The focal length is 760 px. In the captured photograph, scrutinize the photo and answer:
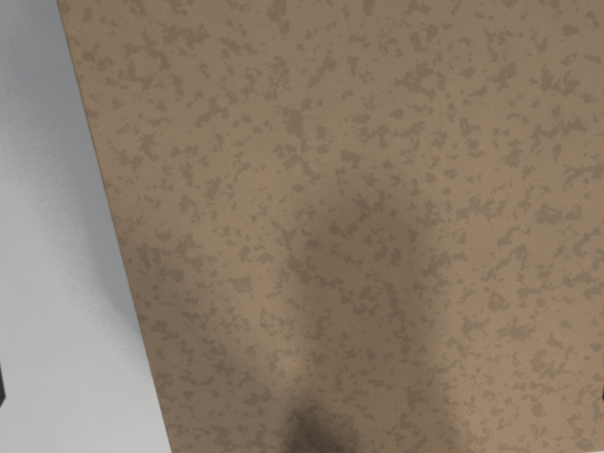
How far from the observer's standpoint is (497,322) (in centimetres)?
20.9

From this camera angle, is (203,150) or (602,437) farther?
(602,437)

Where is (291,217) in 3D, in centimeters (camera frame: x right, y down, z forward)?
(-0.3, -0.2, 19.6)

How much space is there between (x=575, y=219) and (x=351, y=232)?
0.058 meters

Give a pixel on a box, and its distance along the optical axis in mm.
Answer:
[368,215], 196 mm

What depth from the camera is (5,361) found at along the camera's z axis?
0.861 feet

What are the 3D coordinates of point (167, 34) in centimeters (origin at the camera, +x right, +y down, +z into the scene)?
(-3.2, -4.5, 17.8)

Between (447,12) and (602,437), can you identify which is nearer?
(447,12)

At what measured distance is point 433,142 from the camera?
0.189m

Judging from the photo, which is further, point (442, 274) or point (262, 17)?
point (442, 274)

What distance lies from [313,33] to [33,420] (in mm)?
179

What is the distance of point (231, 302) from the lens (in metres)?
0.205

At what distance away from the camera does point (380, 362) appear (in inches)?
8.39

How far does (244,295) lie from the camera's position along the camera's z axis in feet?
0.671

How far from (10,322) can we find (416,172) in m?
0.151

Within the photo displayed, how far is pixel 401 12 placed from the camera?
17.8cm

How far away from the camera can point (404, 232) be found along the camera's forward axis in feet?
0.651

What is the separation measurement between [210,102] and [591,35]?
92 millimetres
